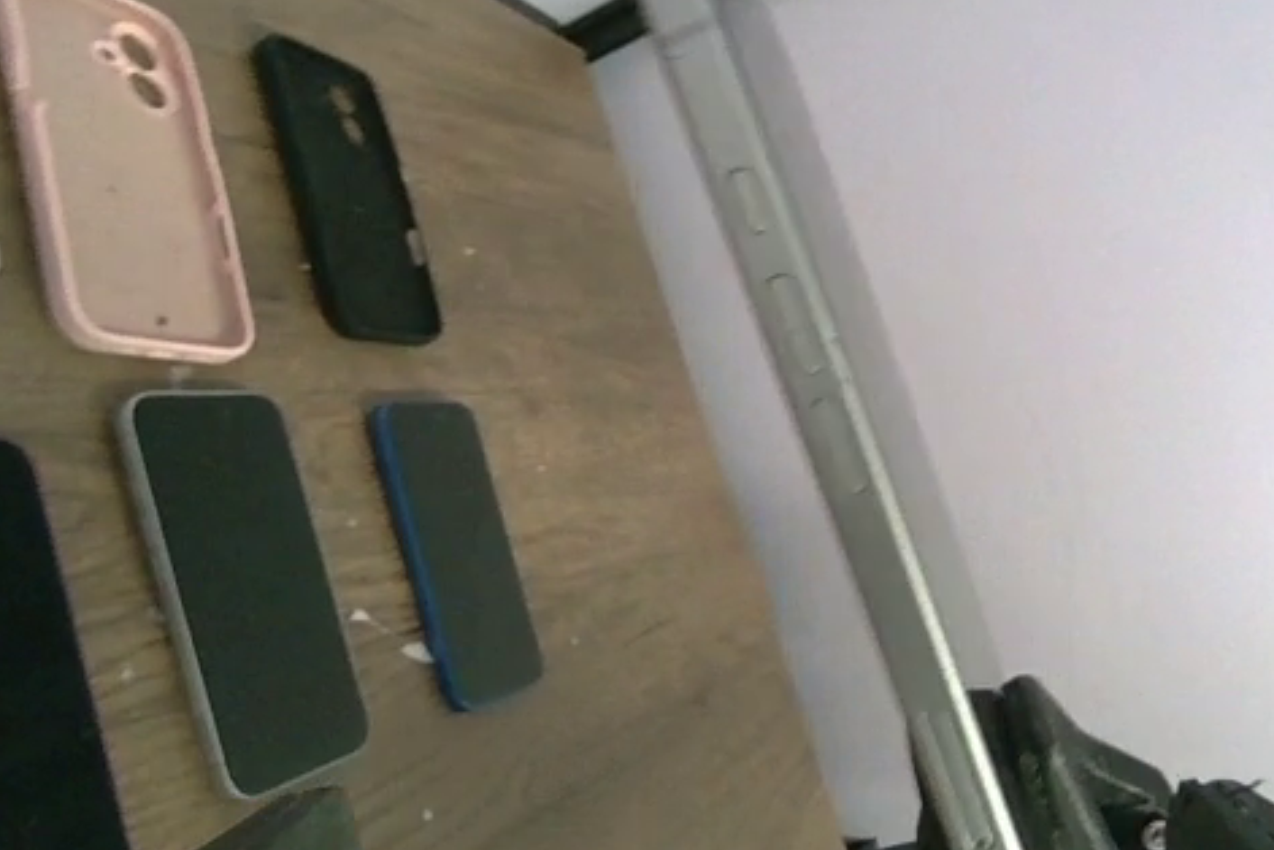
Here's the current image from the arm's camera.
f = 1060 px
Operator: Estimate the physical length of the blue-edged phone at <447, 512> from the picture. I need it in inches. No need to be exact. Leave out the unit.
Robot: 6
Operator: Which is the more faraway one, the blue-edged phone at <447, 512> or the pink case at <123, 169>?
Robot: blue-edged phone
